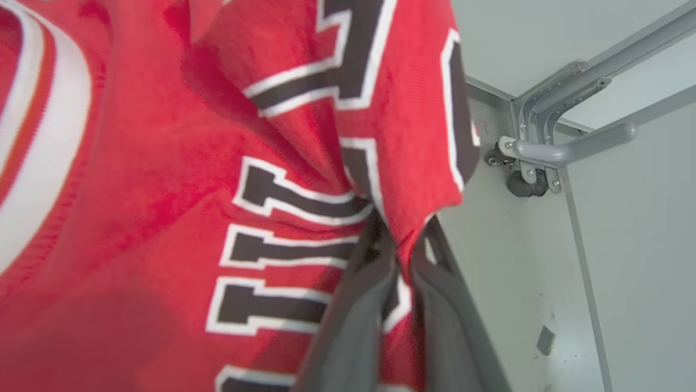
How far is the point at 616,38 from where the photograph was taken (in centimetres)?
69.3

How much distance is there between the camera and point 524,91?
87.1 centimetres

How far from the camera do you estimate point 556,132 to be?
2.891 ft

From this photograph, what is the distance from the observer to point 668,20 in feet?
2.060

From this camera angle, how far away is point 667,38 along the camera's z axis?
2.049ft

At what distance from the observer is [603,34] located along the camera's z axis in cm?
69.0

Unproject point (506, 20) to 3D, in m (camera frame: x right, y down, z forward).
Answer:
(0.291, -0.324, 0.665)

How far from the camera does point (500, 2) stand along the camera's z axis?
0.628 metres

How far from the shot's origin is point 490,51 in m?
0.743

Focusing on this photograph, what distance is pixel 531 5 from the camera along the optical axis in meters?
0.632
